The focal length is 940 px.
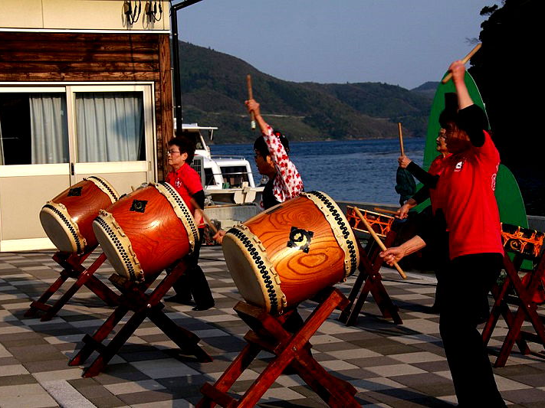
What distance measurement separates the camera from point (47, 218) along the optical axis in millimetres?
7805

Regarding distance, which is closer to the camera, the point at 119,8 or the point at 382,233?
the point at 382,233

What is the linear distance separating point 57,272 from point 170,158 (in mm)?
4066

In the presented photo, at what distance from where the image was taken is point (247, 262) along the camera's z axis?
4516 millimetres

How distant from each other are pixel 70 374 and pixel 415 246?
96.0 inches

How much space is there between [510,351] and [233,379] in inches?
87.0

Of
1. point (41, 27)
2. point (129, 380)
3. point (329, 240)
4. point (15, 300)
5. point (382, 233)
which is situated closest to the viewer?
point (329, 240)

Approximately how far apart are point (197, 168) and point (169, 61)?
6.72m

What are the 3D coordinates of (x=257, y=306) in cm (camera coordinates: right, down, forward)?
(-8, 51, 466)

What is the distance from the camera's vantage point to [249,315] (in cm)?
462

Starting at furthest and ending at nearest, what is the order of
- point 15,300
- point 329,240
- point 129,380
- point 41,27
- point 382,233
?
point 41,27, point 15,300, point 382,233, point 129,380, point 329,240

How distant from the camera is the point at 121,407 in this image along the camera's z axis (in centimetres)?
510

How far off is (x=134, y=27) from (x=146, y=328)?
712 centimetres

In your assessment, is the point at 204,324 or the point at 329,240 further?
the point at 204,324

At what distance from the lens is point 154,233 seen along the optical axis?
596 cm

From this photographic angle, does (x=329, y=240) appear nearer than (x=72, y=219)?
Yes

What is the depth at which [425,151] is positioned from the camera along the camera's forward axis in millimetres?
9270

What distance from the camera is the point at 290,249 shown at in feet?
14.9

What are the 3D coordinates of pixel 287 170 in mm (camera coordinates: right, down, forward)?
(95, -209, 5808)

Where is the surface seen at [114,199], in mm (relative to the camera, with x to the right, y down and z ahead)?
(-1328, -39, 7882)

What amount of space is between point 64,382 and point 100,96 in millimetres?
8714

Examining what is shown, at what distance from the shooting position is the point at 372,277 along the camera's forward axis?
7409mm

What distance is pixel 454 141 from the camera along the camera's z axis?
479 centimetres
